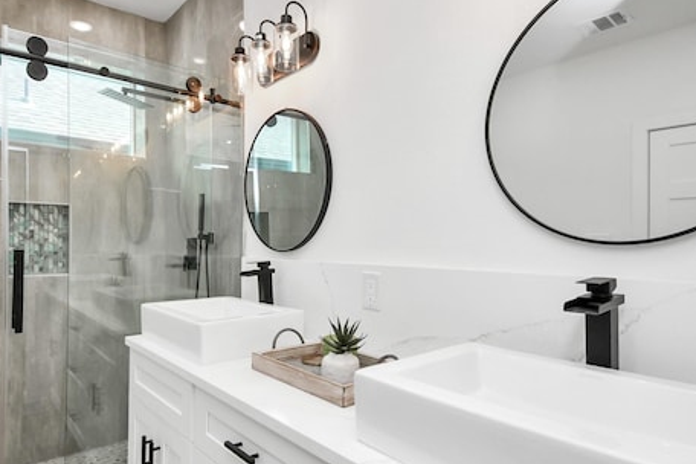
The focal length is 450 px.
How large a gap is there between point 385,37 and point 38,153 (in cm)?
164

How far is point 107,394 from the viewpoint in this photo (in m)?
1.86

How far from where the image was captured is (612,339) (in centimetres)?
94

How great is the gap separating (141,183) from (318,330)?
1040 millimetres

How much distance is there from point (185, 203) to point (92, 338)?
28.4 inches

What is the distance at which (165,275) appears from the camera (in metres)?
2.00

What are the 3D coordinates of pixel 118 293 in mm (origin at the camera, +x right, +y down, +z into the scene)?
(-1013, 273, 1876)

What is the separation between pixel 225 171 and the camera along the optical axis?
2.15 meters

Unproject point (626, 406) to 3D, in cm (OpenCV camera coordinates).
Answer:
(49, 31, 84)

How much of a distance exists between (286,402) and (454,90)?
93 centimetres

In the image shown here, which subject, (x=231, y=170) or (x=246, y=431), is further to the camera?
(x=231, y=170)

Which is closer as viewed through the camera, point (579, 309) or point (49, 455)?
point (579, 309)

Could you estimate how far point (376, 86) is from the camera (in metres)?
1.49

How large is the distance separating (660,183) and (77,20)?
2926 mm

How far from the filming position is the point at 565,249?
1.07 meters

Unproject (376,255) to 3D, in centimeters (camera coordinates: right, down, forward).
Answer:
(9, 8, 147)

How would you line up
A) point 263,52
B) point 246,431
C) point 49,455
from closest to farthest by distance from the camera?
point 246,431
point 263,52
point 49,455

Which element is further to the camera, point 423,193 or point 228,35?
point 228,35

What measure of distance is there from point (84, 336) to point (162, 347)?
1.77 ft

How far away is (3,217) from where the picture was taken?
1725 mm

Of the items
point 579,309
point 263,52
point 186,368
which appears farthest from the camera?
point 263,52

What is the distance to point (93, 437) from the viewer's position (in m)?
1.81

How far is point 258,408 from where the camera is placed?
0.99 metres
